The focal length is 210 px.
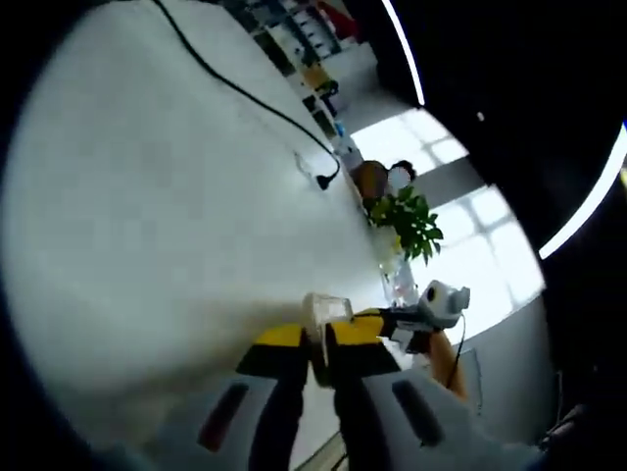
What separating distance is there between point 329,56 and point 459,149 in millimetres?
3303

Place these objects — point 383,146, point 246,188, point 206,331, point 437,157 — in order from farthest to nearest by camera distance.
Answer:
point 383,146 → point 437,157 → point 246,188 → point 206,331

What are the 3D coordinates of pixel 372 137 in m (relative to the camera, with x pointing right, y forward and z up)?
(1.016, 3.506, 1.797)

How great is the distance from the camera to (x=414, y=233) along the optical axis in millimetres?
851

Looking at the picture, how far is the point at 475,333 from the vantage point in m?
1.626

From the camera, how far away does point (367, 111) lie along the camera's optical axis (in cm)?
386.5

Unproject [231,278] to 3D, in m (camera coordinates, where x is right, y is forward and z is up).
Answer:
(-0.088, 0.188, -0.045)

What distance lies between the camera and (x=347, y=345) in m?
0.082

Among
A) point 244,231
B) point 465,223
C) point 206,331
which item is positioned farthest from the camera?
point 465,223

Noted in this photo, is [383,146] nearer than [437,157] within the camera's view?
No

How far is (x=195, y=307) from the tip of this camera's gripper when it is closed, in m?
0.099

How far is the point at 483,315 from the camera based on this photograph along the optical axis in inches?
65.53

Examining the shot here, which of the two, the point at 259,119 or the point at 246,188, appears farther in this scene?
the point at 259,119

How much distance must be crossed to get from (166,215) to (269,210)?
0.587 feet

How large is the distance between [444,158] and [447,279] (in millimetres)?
1893

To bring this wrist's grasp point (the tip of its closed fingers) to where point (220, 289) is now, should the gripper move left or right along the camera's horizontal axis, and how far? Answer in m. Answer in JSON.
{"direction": "left", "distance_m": 0.089}

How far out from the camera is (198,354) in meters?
0.117

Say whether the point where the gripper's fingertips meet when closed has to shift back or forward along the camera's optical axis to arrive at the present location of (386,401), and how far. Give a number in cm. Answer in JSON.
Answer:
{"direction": "back", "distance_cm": 8.1}

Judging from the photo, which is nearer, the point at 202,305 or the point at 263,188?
the point at 202,305

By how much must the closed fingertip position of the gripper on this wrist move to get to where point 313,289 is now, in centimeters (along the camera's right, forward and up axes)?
(-0.6, 21.2, -4.6)

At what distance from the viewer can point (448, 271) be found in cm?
210.0

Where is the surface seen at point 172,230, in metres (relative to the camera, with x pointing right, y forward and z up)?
(-0.124, 0.141, 0.002)

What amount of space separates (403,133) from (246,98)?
3658 millimetres

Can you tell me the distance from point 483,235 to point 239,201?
111.47 inches

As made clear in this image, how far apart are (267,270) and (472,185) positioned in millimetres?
3103

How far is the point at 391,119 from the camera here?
11.488 ft

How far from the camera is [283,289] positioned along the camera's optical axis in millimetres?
261
